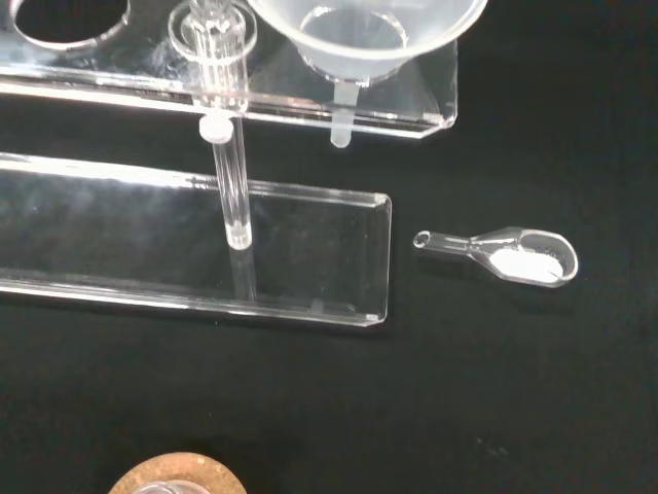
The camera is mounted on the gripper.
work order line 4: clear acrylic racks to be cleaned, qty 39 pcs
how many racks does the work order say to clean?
39 pcs
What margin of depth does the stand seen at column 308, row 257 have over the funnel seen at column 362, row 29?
0.151 m.
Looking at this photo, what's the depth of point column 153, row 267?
0.400 m.
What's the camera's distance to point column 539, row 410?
0.378 m.
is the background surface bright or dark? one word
dark
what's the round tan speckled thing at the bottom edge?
it looks like a cork ring with something clear and glassy sitting in it.
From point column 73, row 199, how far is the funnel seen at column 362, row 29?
0.249 m.
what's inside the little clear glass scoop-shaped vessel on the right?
some white powder
